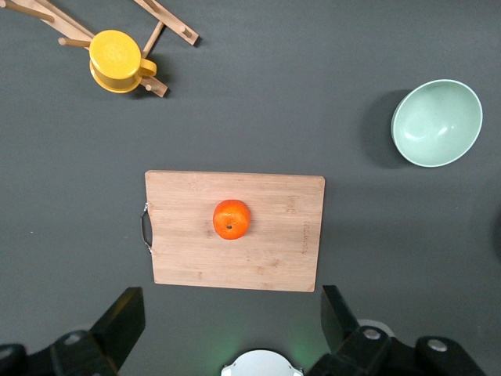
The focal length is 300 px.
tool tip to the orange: 35.7 cm
